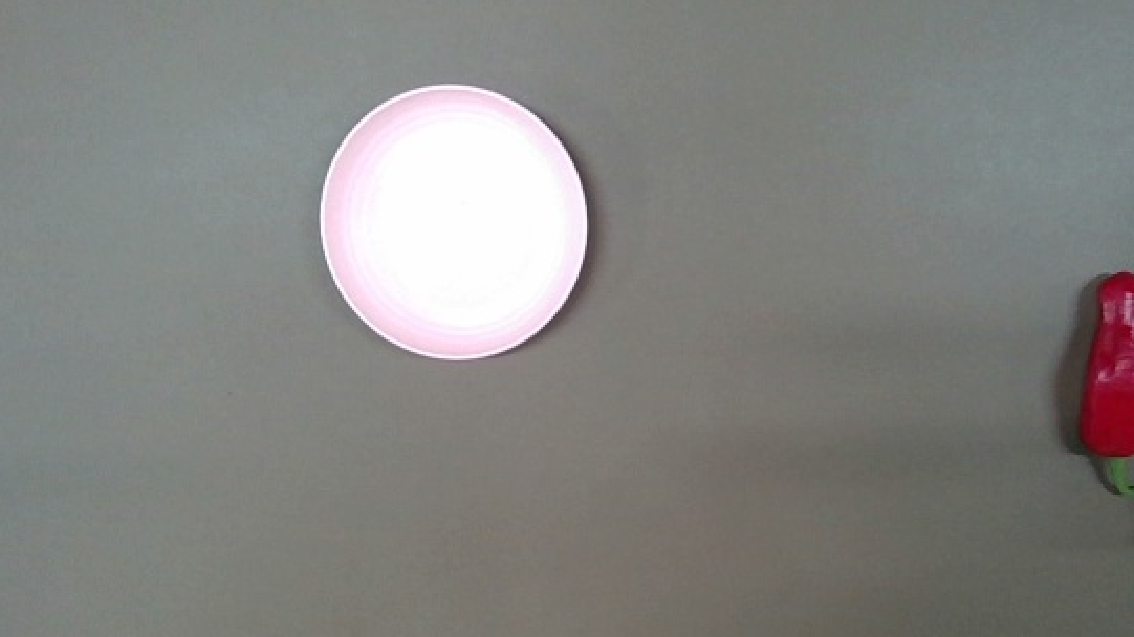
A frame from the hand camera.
1. What distance separates the pink plate at (455, 212) from the camera, in centimeters?
61.2
2. Find the true width of the pink plate at (455, 212). Answer in centimeters.
19.6
3. Not the pixel distance, the real one: how far is the pink plate at (455, 212) from the red chili pepper at (1116, 432), in centimeters?
51.6
